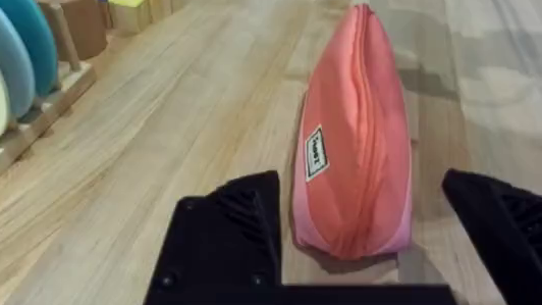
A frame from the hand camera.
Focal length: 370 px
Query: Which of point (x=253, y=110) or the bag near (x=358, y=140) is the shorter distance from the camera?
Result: The bag near (x=358, y=140)
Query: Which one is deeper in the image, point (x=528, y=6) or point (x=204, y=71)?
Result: Point (x=528, y=6)
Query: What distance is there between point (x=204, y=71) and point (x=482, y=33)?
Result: 0.381m
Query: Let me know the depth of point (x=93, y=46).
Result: 0.357m
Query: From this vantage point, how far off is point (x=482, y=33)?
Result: 0.494m
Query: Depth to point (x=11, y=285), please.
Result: 0.209m
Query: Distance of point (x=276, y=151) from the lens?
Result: 0.301m
